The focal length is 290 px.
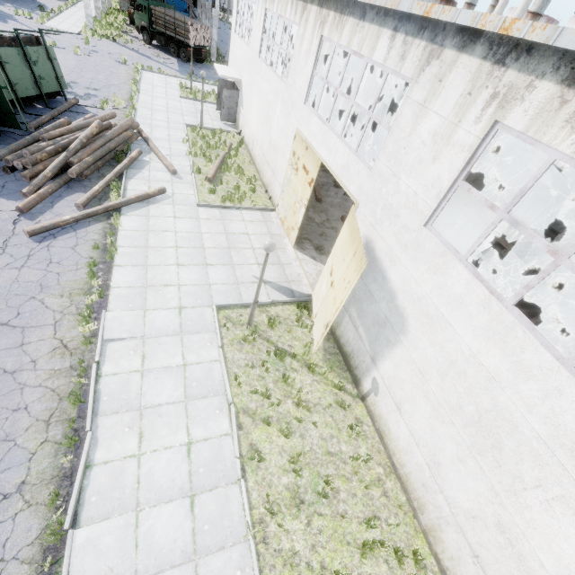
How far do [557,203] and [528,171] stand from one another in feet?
9.22

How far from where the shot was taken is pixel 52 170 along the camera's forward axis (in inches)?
449

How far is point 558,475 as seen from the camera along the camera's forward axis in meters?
4.12

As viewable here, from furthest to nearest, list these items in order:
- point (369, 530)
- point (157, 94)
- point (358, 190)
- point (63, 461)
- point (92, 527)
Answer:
point (157, 94) > point (358, 190) > point (369, 530) > point (63, 461) > point (92, 527)

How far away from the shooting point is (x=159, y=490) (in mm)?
5859

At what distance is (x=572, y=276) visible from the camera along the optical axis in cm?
1553

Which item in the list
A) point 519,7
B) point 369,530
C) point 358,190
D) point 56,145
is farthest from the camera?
point 519,7

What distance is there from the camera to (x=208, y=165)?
16.0 metres

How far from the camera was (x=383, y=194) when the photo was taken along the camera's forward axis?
7238mm

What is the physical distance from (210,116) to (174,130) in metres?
4.85

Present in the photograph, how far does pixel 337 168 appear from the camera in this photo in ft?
30.0

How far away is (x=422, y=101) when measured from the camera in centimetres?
602

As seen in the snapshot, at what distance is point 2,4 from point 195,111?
28978 millimetres

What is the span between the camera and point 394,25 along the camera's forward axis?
6.66 m

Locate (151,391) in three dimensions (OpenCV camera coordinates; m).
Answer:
(-3.37, 2.57, 7.12)

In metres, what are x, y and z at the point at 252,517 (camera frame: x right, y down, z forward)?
(-0.71, 4.74, 5.94)

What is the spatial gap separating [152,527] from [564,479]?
6.88 m

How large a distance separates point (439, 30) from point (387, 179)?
282cm

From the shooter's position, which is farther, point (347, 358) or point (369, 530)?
point (347, 358)

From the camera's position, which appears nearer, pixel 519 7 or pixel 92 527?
pixel 92 527

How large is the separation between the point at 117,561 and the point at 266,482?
2895 millimetres

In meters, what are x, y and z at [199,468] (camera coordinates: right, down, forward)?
(-1.94, 3.96, 6.29)

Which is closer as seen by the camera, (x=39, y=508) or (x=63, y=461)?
(x=39, y=508)
